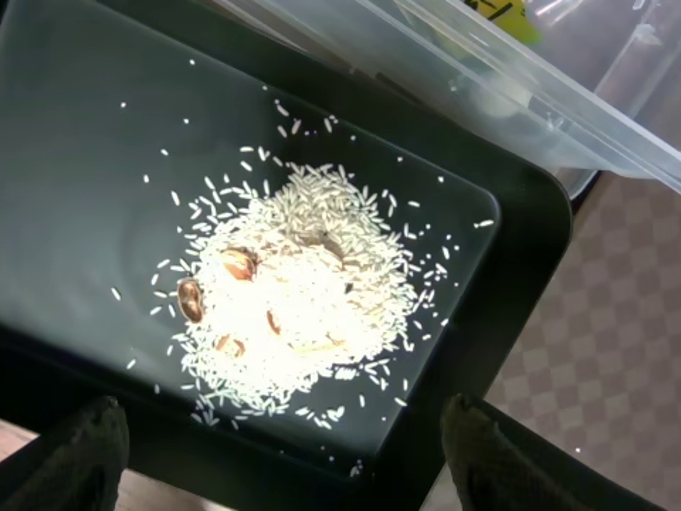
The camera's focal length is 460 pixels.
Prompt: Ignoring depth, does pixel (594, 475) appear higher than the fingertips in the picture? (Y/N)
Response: N

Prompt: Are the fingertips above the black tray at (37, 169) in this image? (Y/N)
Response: N

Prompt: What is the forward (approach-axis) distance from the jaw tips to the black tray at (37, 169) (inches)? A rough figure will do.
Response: 5

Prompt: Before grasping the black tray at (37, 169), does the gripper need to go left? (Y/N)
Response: Y

